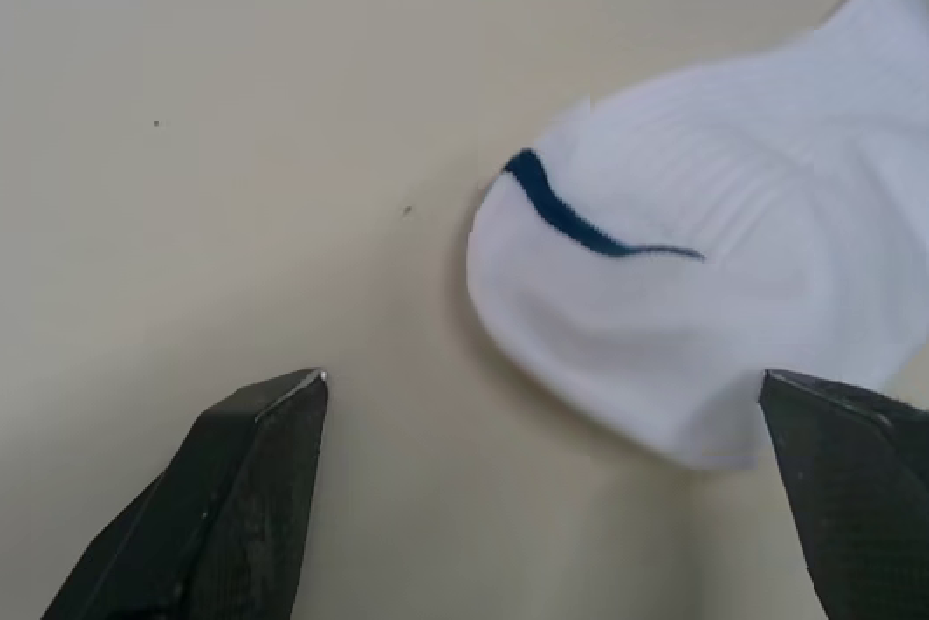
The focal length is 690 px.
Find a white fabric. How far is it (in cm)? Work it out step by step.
Position in the image: (849, 177)
Endpoints: (705, 67), (889, 376)
Size in the image = √((889 - 705)² + (376 - 67)²) = 360 px
Physical size ≈ 7.9 cm
Depth = focal length · physical size / size in the image = 690 · 7.9 / 360 = 15.1 cm
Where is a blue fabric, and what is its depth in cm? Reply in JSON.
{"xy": [526, 168], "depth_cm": 11.9}
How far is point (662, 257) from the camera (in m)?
0.114
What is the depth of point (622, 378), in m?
0.105
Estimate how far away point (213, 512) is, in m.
0.062
